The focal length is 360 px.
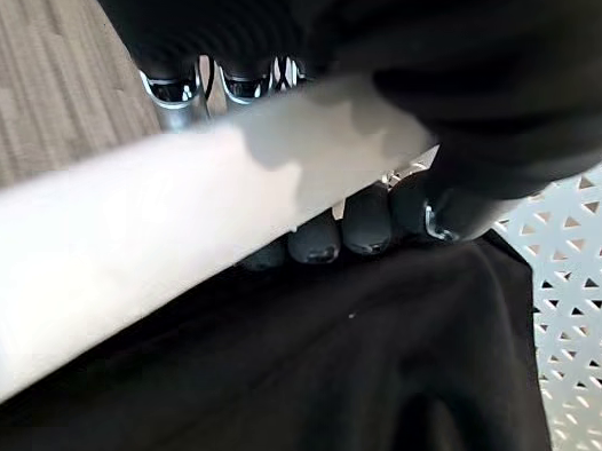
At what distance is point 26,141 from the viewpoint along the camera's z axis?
0.754m

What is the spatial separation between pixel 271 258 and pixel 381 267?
0.034 m

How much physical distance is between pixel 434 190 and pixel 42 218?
8.9 centimetres

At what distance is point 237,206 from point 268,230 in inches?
0.40

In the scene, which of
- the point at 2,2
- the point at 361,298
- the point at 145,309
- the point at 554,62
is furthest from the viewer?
the point at 2,2

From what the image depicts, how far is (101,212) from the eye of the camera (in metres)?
0.068

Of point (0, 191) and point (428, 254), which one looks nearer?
point (0, 191)

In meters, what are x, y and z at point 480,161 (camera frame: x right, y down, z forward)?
(0.037, -0.013, 0.075)

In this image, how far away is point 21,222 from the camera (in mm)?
64

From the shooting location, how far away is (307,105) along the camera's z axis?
82 mm

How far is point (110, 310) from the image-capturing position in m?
0.070

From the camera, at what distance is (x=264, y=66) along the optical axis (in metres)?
0.082

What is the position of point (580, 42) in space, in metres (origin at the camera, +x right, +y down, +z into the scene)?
(0.036, -0.024, 0.048)

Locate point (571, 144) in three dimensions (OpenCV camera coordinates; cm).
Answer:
(4.6, -1.3, 6.2)

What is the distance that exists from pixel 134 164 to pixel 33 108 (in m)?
0.944

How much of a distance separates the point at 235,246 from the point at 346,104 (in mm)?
42

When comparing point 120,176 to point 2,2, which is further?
point 2,2

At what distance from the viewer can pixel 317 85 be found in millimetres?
81

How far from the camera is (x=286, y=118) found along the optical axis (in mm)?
80

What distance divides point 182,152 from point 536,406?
0.441ft

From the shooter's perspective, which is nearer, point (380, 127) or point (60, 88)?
point (380, 127)

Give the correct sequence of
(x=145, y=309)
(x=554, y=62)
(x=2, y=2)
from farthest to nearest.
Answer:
(x=2, y=2)
(x=145, y=309)
(x=554, y=62)

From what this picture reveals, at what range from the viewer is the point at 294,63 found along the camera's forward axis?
0.078 metres
